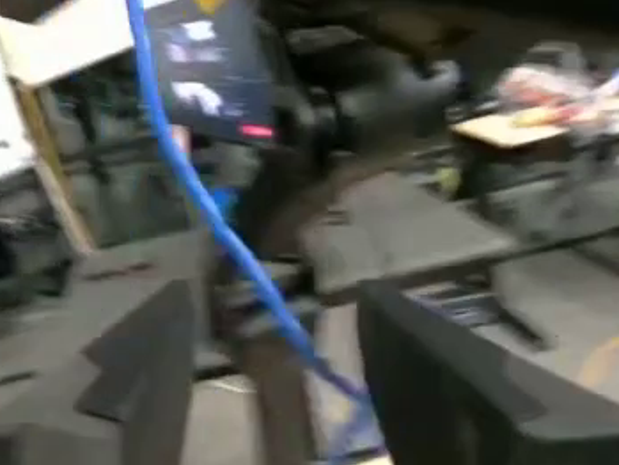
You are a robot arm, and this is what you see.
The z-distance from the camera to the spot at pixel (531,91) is 2.3 m.
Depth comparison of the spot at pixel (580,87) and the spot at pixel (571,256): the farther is the spot at pixel (571,256).
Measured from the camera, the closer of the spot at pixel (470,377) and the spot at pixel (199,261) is the spot at pixel (470,377).
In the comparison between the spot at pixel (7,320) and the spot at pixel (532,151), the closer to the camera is the spot at pixel (532,151).
